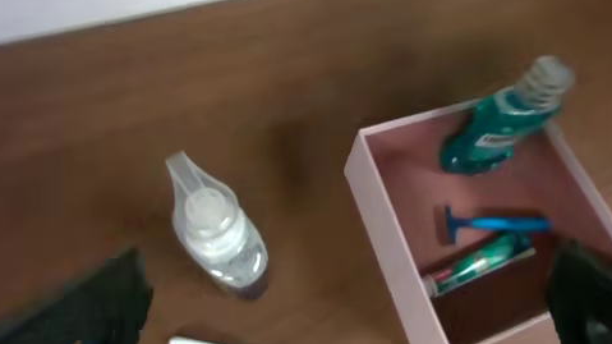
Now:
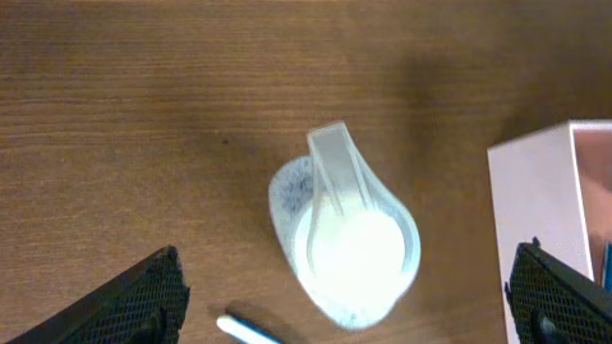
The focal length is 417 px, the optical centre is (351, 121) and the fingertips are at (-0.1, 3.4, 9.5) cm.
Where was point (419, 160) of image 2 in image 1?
[296, 191]
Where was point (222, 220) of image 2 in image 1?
[162, 274]
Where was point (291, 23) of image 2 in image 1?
[186, 125]
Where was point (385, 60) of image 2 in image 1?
[257, 133]
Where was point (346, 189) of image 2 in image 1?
[195, 188]
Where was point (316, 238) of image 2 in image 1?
[187, 218]
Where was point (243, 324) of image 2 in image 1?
[190, 340]
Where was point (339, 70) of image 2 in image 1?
[226, 148]
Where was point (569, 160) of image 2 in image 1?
[364, 153]
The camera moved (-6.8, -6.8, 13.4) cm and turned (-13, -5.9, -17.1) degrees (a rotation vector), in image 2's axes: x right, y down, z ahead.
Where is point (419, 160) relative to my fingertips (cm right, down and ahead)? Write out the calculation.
In image 1: (296, 191)
Lens distortion: small
With the camera's turn undone = (296, 191) rotated by (13, 5.9, 17.1) degrees = (335, 84)
Disparity in x = 335 - 419 = -84 px
Pixels from centre = 335 - 351 = -16 px
Depth = (focal length · move right - pixels from centre · move ahead) / disparity = (417 · (-6.8) - (-16) · 13.4) / (-84) = (-2835.6 - (-214.4)) / (-84) = -2621.2 / (-84) = 31.2 cm
Right of the camera = (x - centre x) · depth / focal length = (419 - 351) · 31.2 / 417 = 5.1 cm
Down from the camera = (y - centre y) · depth / focal length = (160 - 121) · 31.2 / 417 = 2.9 cm
Offset = (right, down, depth) - fingertips = (5.1, 2.9, 31.2) - (-0.1, 3.4, 9.5) = (5.2, -0.5, 21.7) cm
Is that point where the fingertips would close? no
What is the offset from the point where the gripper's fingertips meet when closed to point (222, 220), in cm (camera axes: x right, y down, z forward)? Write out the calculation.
In image 1: (162, 274)
Lens distortion: small
With the camera's turn undone = (162, 274) rotated by (13, 5.9, 17.1) degrees = (198, 120)
Disparity in y = 120 - 220 = -100 px
Pixels from centre = 120 - 121 = -1 px
Depth = (focal length · move down - pixels from centre · move ahead) / disparity = (417 · (-6.8) - (-1) · 13.4) / (-100) = (-2835.6 - (-13.4)) / (-100) = -2822.2 / (-100) = 28.2 cm
Right of the camera = (x - centre x) · depth / focal length = (222 - 351) · 28.2 / 417 = -8.7 cm
Down from the camera = (y - centre y) · depth / focal length = (220 - 121) · 28.2 / 417 = 6.7 cm
Offset = (right, down, depth) - fingertips = (-8.7, 6.7, 28.2) - (-0.1, 3.4, 9.5) = (-8.6, 3.3, 18.7) cm
Is that point where the fingertips would close? no
